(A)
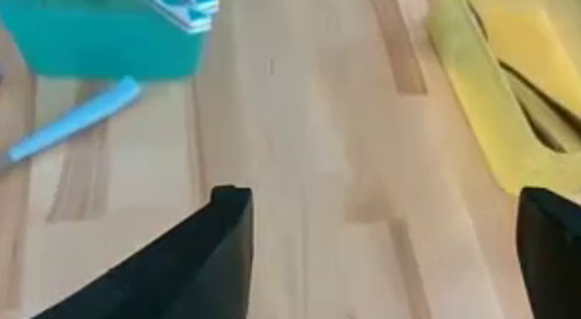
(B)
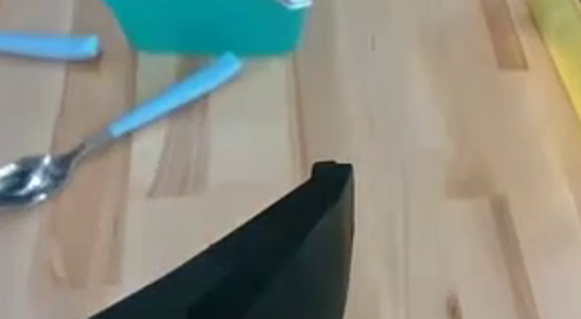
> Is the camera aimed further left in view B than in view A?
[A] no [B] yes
B
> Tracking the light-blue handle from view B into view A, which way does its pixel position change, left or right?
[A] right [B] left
B
